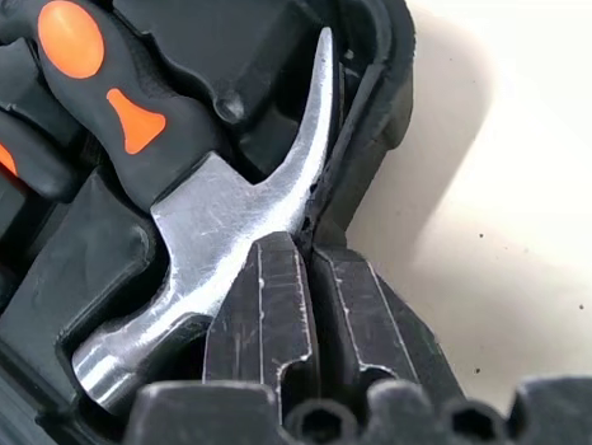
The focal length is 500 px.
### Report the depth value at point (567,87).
11.8 cm from the camera.

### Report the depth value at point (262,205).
9.6 cm from the camera.

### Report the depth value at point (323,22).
10.9 cm from the camera.

